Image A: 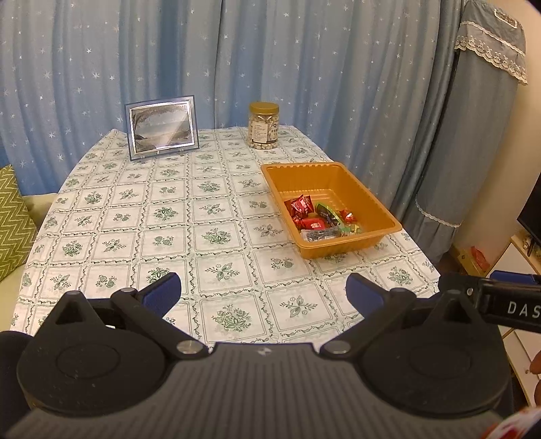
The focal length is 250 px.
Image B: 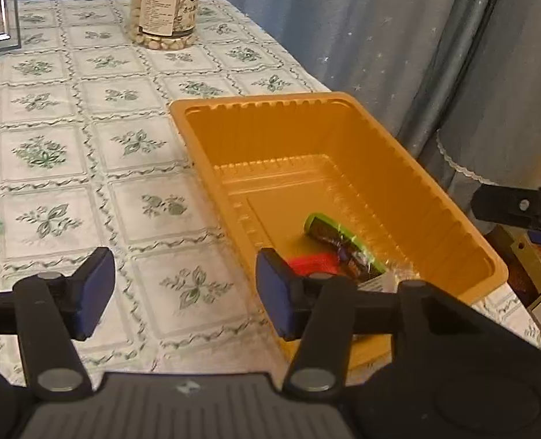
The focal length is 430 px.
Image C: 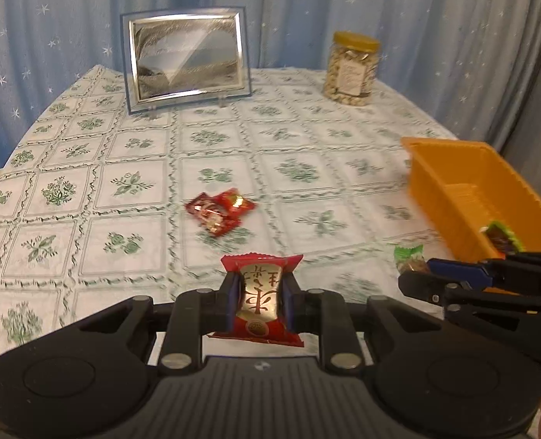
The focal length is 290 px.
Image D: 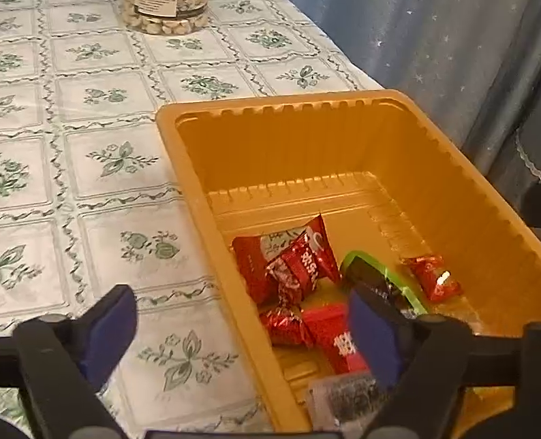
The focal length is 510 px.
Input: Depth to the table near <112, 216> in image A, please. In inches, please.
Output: 19.0
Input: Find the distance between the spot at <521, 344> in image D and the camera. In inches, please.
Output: 3.5
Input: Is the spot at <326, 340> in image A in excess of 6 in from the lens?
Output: Yep
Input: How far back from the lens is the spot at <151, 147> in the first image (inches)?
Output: 26.8
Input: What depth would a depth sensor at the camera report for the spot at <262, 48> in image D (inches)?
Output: 21.3
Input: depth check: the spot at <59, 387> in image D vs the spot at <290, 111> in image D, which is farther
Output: spot at <290, 111> in image D
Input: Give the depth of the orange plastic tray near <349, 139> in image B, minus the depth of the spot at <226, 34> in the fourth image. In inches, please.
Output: -3.7
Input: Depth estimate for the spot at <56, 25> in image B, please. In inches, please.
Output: 21.6
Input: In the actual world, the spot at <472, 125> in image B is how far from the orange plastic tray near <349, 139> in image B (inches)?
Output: 38.4
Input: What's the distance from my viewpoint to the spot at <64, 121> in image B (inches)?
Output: 15.7
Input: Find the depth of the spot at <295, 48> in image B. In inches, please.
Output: 41.0
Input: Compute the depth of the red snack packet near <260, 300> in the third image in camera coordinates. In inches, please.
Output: 5.4
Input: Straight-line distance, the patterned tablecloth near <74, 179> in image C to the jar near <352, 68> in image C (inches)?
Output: 19.6
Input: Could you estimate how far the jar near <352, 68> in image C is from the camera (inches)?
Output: 18.8
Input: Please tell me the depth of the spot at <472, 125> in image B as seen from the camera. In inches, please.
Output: 48.6
